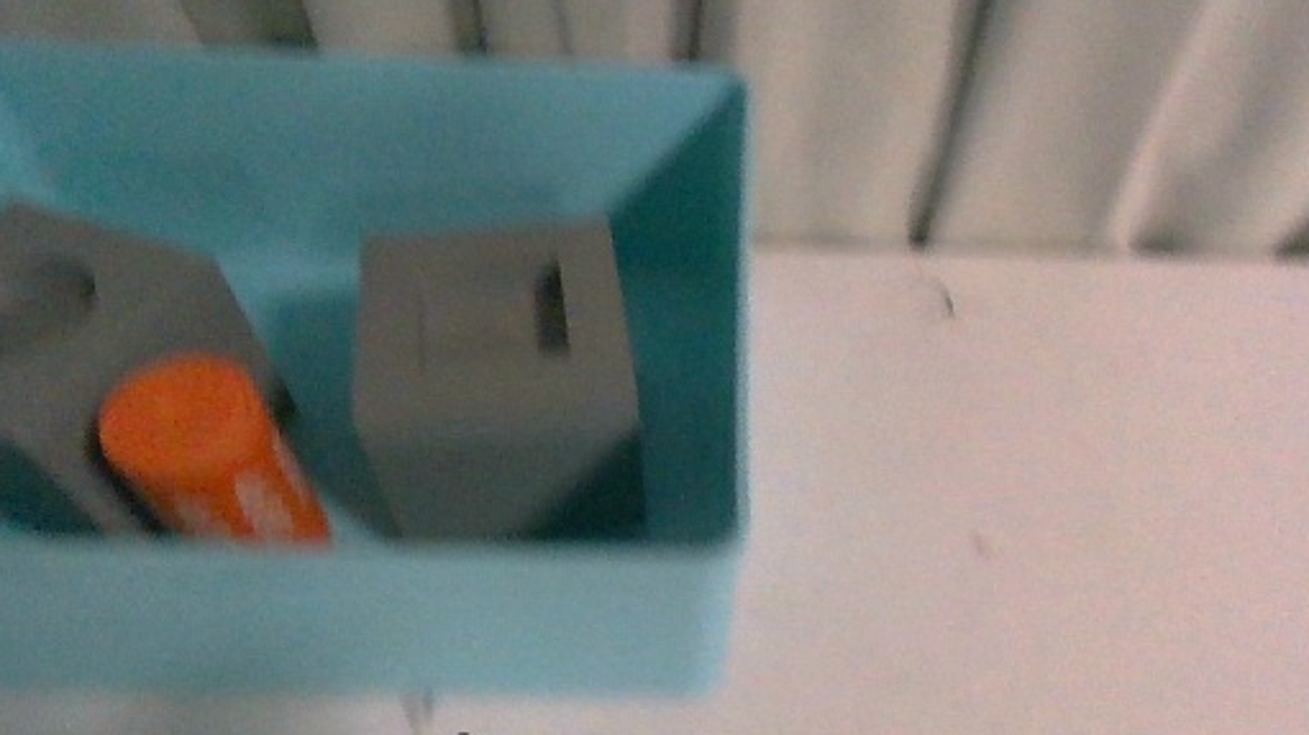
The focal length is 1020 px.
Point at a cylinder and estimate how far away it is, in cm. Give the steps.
Pixel: (203, 459)
Edge pixels: (141, 506), (281, 430)
Size in pixels = sqrt((281 - 141)^2 + (506 - 430)^2) = 159 px
Actual size ≈ 4.9 cm
Depth = focal length * actual size / size in pixels = 1020 * 4.9 / 159 = 31.4 cm
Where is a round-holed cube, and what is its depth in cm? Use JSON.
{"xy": [49, 359], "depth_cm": 33.5}
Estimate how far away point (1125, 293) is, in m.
0.518
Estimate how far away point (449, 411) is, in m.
0.335
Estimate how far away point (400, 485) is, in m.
0.351
